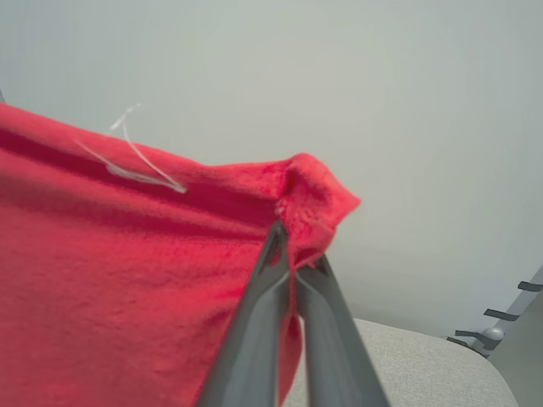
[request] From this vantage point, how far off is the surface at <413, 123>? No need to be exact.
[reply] The camera is 46 centimeters from the surface at <413, 123>.
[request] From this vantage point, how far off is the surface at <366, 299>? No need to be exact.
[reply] The camera is 69 centimeters from the surface at <366, 299>.
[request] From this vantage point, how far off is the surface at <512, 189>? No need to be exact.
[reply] The camera is 47 centimeters from the surface at <512, 189>.
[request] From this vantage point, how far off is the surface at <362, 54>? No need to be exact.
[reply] The camera is 43 centimeters from the surface at <362, 54>.
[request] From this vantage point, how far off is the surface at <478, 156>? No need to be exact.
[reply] The camera is 46 centimeters from the surface at <478, 156>.
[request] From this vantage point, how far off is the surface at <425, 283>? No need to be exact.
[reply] The camera is 62 centimeters from the surface at <425, 283>.
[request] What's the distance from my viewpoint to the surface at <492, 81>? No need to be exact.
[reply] Looks like 40 centimeters.
